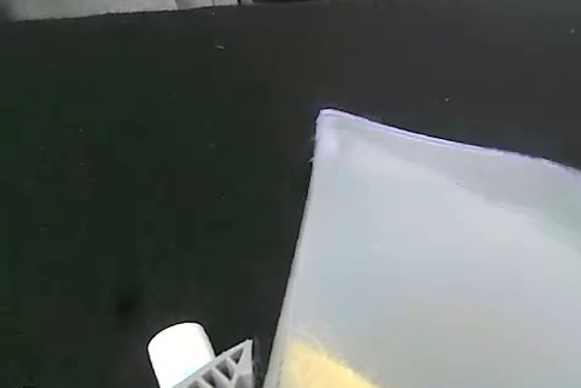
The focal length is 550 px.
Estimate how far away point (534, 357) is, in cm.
19.8
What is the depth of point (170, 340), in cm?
18.5
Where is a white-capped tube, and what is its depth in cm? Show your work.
Position in the image: (180, 349)
Endpoints: (152, 368), (206, 333)
Apparent size = √((206 − 152)² + (368 − 333)²) = 64 px
Physical size ≈ 2.1 cm
Distance from the camera = focal length × physical size / apparent size = 550 × 2.1 / 64 = 18.0 cm
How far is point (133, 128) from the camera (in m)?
0.275
